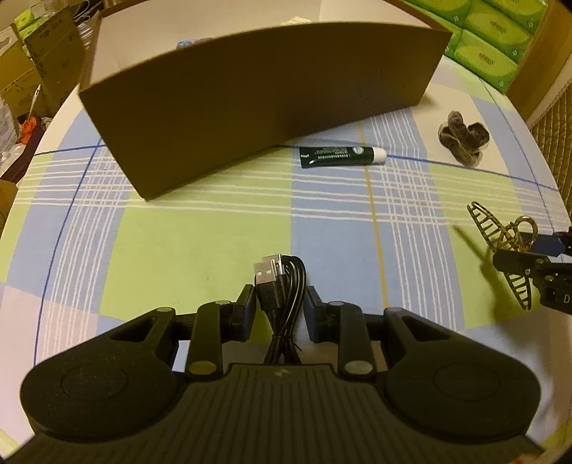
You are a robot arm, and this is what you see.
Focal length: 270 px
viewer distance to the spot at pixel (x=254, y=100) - 17.9 centimetres
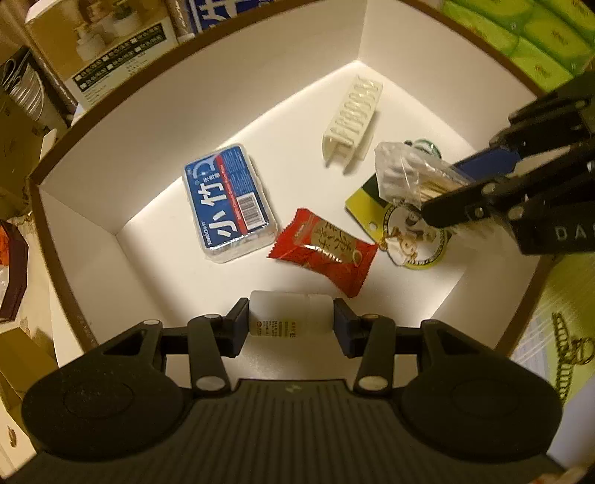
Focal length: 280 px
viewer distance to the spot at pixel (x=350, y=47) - 25.7 centimetres
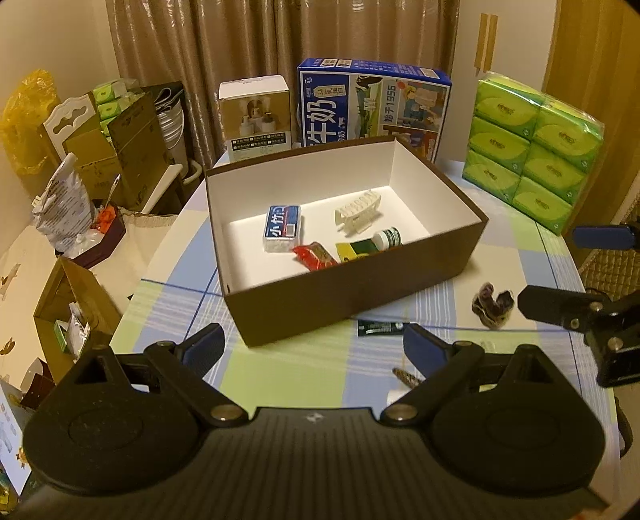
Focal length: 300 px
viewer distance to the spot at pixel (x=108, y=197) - 95.8 centimetres
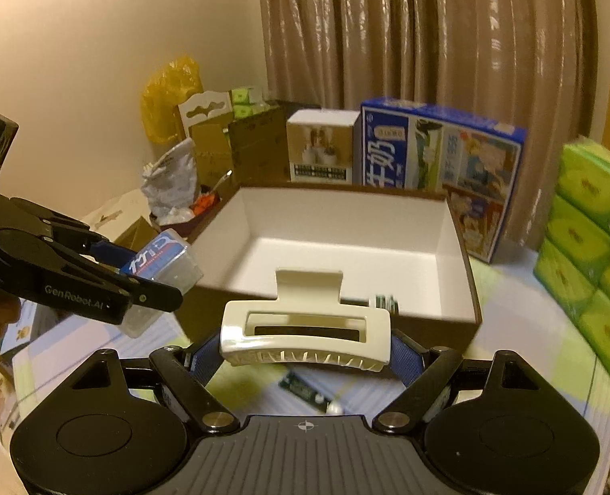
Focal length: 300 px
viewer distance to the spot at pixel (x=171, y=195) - 115.8 centimetres
